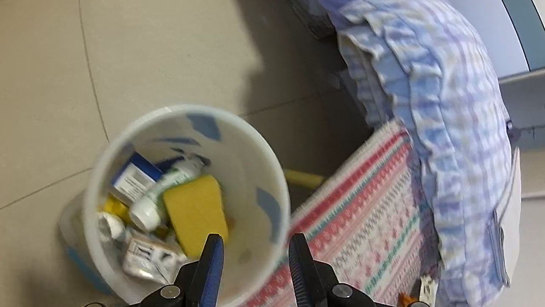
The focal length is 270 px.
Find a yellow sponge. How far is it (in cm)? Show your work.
Location: (192, 203)
Edges: (173, 227), (222, 208)
Size in pixels = √((222 - 173)² + (227 - 208)²) = 53 px
Physical size ≈ 5.8 cm
Distance from the camera = focal length × physical size / size in pixels = 270 × 5.8 / 53 = 29.5 cm
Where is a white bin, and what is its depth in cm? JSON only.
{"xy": [244, 165], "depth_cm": 28.5}
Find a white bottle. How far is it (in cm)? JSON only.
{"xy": [147, 211], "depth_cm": 27.3}
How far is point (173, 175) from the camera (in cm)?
30.6
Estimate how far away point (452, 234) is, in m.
0.383
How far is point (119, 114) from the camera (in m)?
0.457
